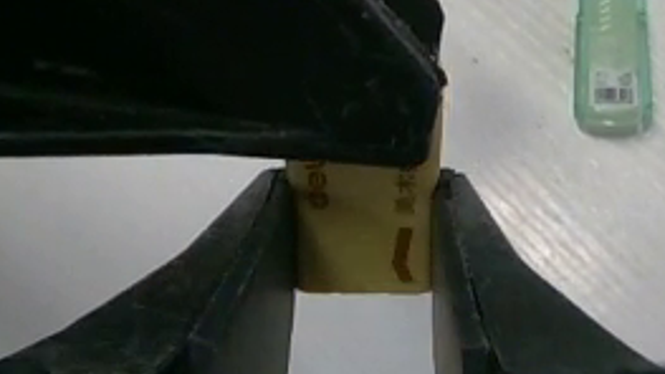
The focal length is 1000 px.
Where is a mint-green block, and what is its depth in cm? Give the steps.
Location: (615, 24)
Edge pixels: (576, 22), (649, 20)
Apparent span = √((649 − 576)² + (22 − 20)²) = 73 px
True span ≈ 2.6 cm
Depth = focal length × true span ÷ apparent span = 1000 × 2.6 ÷ 73 = 35.6 cm
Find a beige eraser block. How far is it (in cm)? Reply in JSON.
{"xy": [367, 226], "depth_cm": 14.1}
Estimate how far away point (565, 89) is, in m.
0.360
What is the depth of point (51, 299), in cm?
37.1
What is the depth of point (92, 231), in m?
0.376
